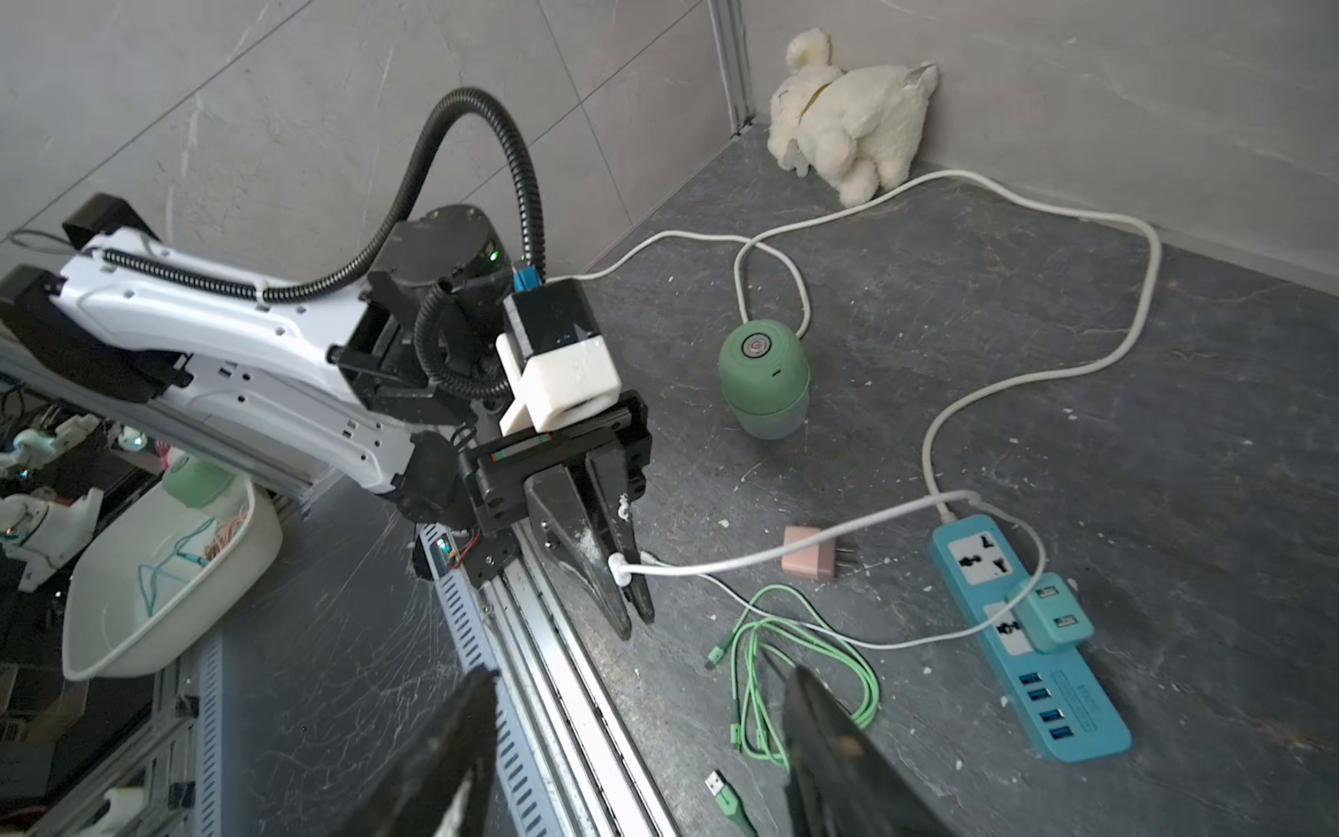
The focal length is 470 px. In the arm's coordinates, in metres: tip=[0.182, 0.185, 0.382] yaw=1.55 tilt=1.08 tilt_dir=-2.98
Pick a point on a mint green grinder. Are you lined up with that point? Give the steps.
Mint green grinder: at (764, 367)
Where the gripper would land, going straight down: (792, 741)
Error right in the image ~ 0.027 m, after correcting for the viewing angle (in raw pixels, the point is left of the landing spot)
Error up in the image ~ 0.274 m
Image right, in the arm's axes = (cos(yaw), sin(yaw)) = (cos(1.55), sin(1.55)) = (0.021, 1.000)
Image up, in the arm's axes = (-sin(yaw), cos(yaw)) = (-1.000, 0.021)
Move = error right * image right + error up * image up = 0.027 * (0.021, 1.000) + 0.274 * (-1.000, 0.021) = (-0.273, 0.033) m
Target = tip + move = (0.182, 0.185) + (-0.273, 0.033) = (-0.091, 0.218) m
Distance to move = sqrt((-0.273)**2 + 0.033**2) = 0.275 m
Lined up (within 0.02 m)? 0.275 >= 0.02, so no
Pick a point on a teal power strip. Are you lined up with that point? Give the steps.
Teal power strip: at (1076, 727)
Where the gripper would land, going straight down: (792, 741)
Error right in the image ~ 0.188 m
Error up in the image ~ 0.007 m
Image right, in the arm's axes = (cos(yaw), sin(yaw)) = (cos(1.55), sin(1.55)) = (0.021, 1.000)
Image up, in the arm's axes = (-sin(yaw), cos(yaw)) = (-1.000, 0.021)
Move = error right * image right + error up * image up = 0.188 * (0.021, 1.000) + 0.007 * (-1.000, 0.021) = (-0.003, 0.188) m
Target = tip + move = (0.182, 0.185) + (-0.003, 0.188) = (0.179, 0.373) m
Distance to move = sqrt((-0.003)**2 + 0.188**2) = 0.188 m
Lined up (within 0.02 m)? 0.188 >= 0.02, so no
